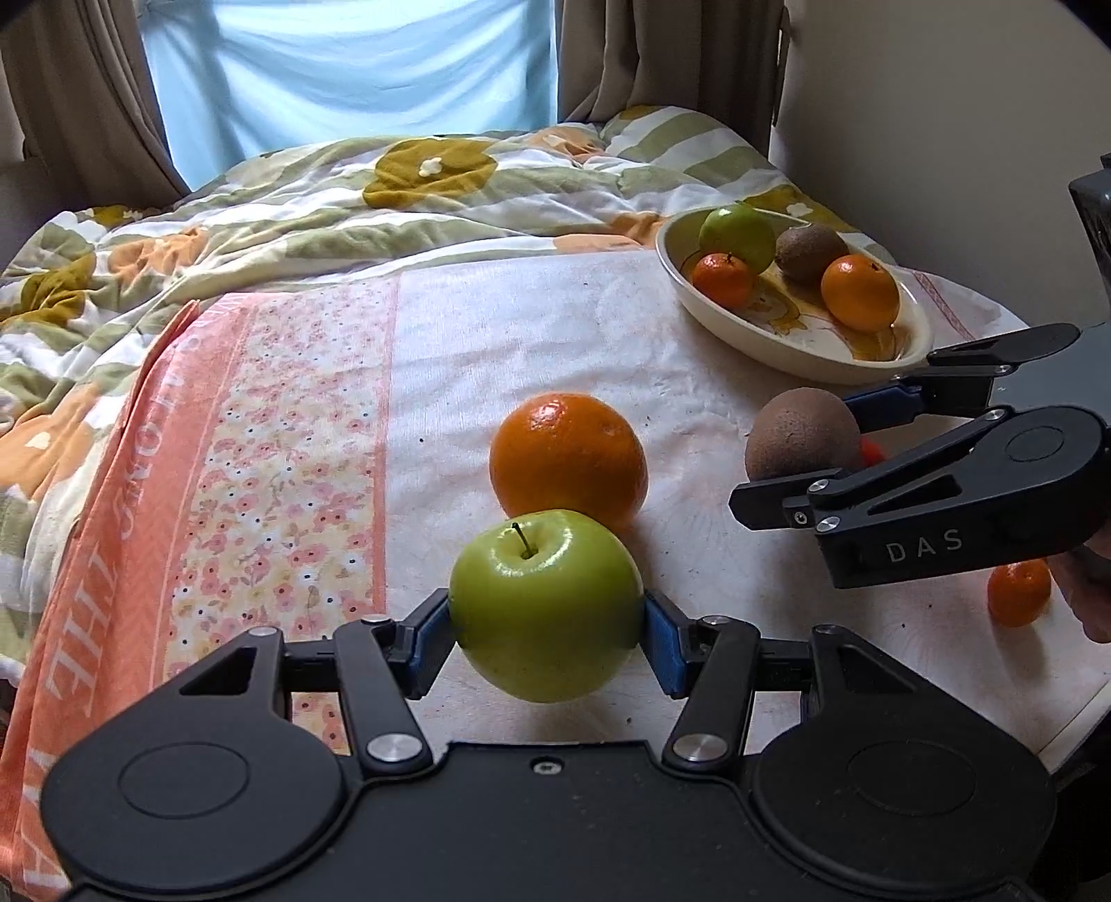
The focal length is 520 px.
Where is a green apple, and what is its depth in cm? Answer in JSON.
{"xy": [546, 596], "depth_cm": 11.8}
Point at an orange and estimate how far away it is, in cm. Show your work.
Position in the image: (564, 452)
Opposite edges: (490, 448), (646, 469)
Size in pixels = sqrt((646 - 490)^2 + (469 - 448)^2) = 157 px
True size: about 5.8 cm
Depth = focal length * true size / size in pixels = 520 * 5.8 / 157 = 19.2 cm
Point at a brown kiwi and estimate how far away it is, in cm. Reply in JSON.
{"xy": [804, 430], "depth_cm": 17.5}
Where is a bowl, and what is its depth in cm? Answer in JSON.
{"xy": [765, 336], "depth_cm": 24.4}
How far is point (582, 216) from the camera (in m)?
0.748
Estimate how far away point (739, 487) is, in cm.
18.4
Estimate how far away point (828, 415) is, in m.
0.177
